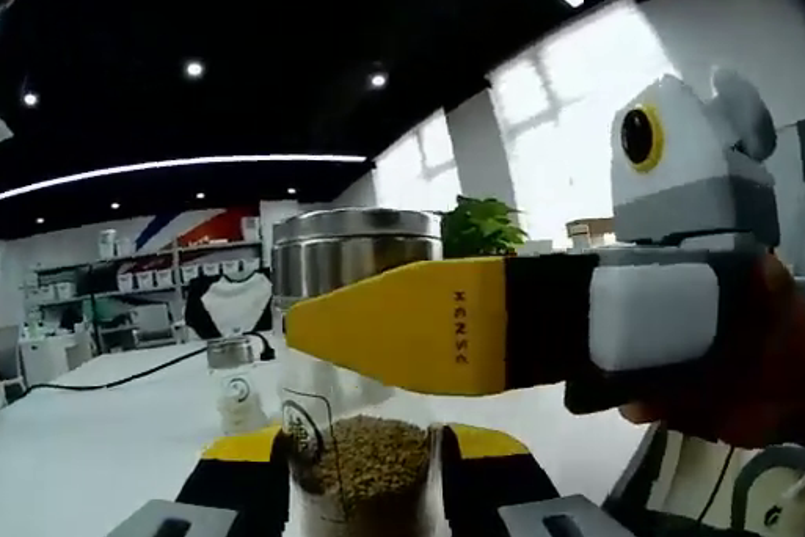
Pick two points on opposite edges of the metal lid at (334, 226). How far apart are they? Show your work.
Real size ≈ 4.6 cm
Endpoints: (274, 229), (439, 221)
Size in the image = √((439 − 274)² + (229 − 221)²) = 165 px
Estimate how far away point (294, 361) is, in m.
0.089
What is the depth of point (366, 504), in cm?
8.3
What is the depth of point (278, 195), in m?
5.442
